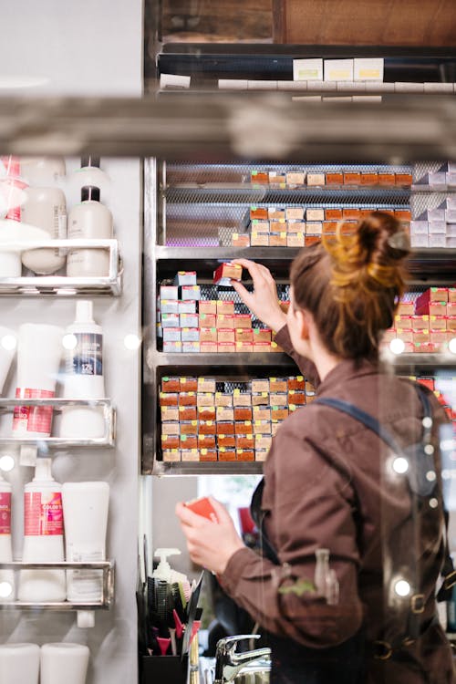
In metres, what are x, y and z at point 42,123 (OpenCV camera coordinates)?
(-0.14, -0.16, 0.58)

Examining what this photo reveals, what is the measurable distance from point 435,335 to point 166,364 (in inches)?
40.2

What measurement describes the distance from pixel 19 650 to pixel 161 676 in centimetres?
27

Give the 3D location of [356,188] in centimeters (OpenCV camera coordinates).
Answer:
(29, -34, 172)

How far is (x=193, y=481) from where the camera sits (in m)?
1.13

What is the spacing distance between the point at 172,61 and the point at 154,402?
0.89 m

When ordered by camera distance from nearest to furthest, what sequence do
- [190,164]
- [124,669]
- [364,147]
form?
1. [364,147]
2. [190,164]
3. [124,669]

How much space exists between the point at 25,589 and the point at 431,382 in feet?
2.49

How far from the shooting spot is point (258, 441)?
6.14 feet

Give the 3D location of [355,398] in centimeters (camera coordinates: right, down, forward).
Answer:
(12, 5, 74)

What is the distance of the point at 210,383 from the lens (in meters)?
2.06

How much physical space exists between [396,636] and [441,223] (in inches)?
47.2

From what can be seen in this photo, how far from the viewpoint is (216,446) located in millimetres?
2045

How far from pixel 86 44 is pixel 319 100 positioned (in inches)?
50.0

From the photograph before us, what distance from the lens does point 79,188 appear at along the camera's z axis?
5.30 ft

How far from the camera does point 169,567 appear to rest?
1141mm

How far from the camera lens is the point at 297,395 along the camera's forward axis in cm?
161

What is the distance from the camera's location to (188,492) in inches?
42.1

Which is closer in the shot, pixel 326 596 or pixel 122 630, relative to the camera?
pixel 326 596

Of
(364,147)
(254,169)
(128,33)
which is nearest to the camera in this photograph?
(364,147)

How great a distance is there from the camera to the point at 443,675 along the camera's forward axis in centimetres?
79

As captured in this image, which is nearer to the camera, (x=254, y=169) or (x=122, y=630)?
(x=254, y=169)

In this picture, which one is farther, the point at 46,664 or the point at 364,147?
the point at 46,664
